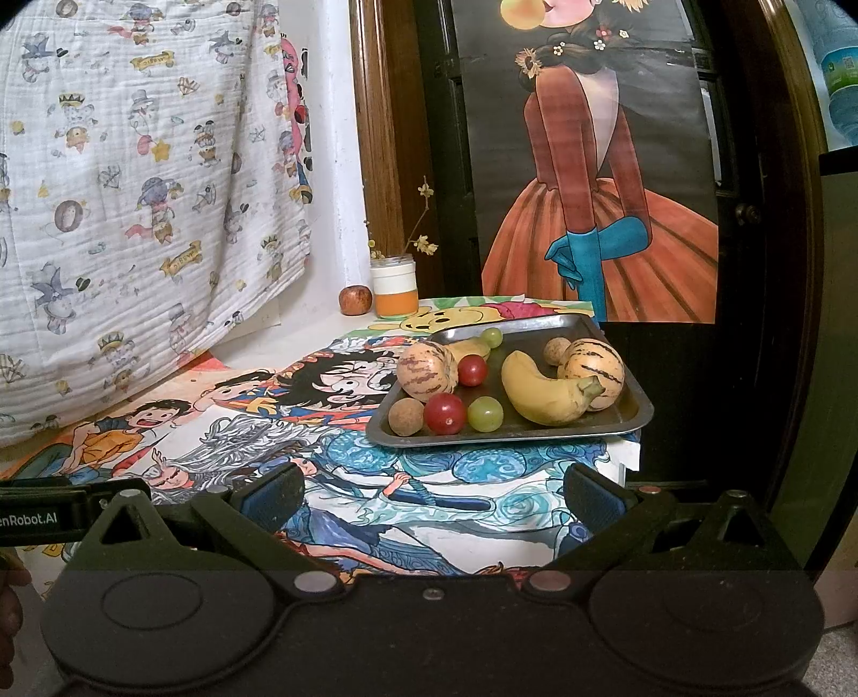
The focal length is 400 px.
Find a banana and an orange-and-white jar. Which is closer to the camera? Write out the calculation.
Banana: at (542, 394), depth ≈ 25.8 cm
Orange-and-white jar: at (396, 287), depth ≈ 69.5 cm
Comparison: 25.8 < 69.5
Closer: banana
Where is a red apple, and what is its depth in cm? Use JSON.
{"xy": [355, 299], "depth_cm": 75.8}
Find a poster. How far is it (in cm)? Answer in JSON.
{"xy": [590, 188], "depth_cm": 80.8}
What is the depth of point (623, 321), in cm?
88.9
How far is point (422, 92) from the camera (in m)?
0.826
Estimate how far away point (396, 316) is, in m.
0.712
